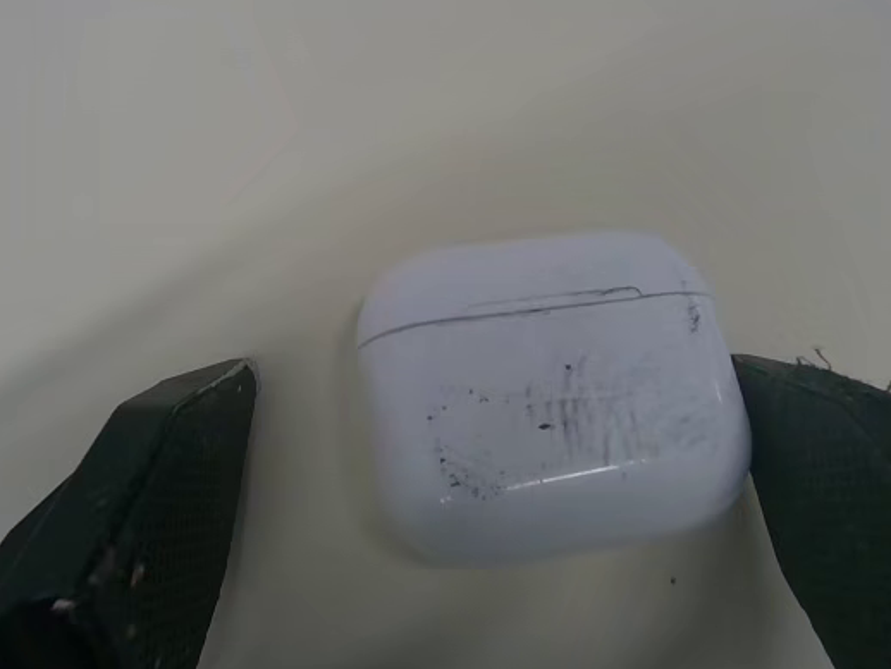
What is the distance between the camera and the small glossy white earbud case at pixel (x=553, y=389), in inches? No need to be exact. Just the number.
3
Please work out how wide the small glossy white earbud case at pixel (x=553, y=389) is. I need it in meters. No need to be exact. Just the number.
0.05
